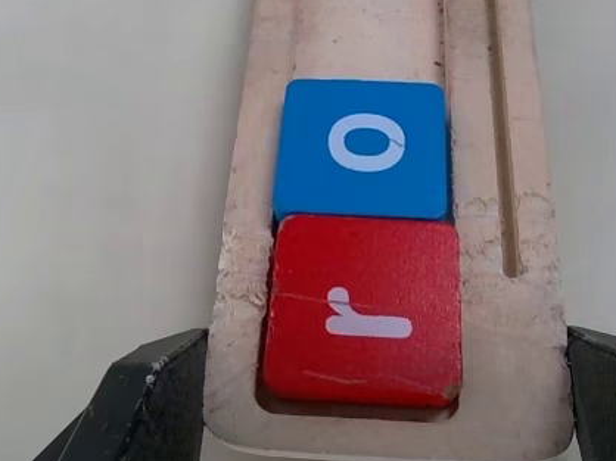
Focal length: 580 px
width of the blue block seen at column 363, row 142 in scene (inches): 1
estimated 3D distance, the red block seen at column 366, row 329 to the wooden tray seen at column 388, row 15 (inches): 3
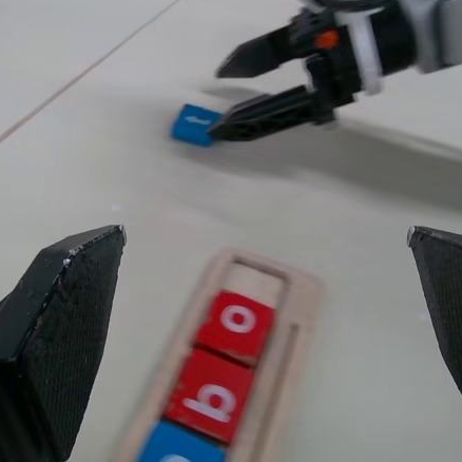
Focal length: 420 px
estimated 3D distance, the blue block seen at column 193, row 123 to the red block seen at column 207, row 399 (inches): 7
